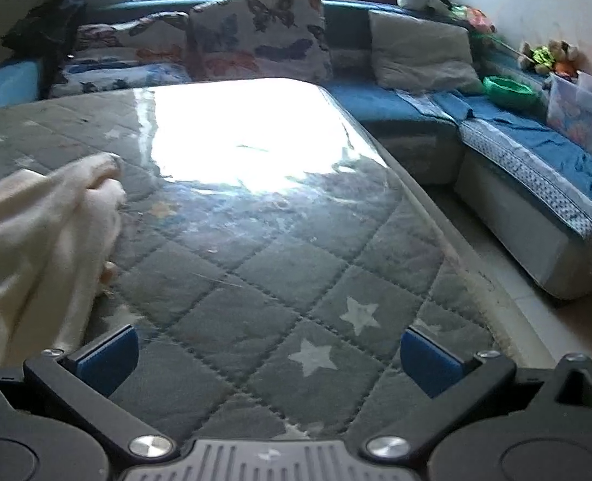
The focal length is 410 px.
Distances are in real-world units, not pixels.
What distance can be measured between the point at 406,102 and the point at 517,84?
705 mm

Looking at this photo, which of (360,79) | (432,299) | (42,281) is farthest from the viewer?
(360,79)

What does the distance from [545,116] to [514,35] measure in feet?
2.310

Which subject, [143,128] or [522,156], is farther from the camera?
[522,156]

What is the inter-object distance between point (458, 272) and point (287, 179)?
0.158 metres

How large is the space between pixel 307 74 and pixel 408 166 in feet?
2.063

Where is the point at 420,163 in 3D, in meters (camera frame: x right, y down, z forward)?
(0.498, -0.302, 1.547)

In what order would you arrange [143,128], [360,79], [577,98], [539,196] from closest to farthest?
[143,128] → [539,196] → [577,98] → [360,79]

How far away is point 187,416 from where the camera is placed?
0.537ft

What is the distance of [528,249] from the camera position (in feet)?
4.041

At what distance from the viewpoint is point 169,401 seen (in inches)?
6.66

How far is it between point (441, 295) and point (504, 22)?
96.56 inches

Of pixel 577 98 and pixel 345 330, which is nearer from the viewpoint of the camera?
pixel 345 330

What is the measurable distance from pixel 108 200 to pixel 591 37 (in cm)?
216.4

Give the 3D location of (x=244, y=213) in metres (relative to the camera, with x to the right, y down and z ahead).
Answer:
(-0.037, -0.019, 0.291)

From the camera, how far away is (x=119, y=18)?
1.511 meters

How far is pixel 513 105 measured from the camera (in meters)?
1.633

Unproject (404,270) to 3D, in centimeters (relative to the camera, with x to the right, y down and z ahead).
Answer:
(7.0, 1.9, 25.6)

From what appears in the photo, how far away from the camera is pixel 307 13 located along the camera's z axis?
164.6 centimetres

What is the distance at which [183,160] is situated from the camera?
1.150 ft

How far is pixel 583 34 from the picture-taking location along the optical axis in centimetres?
142.7

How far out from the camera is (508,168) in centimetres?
127.6

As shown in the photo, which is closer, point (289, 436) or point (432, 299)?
point (289, 436)
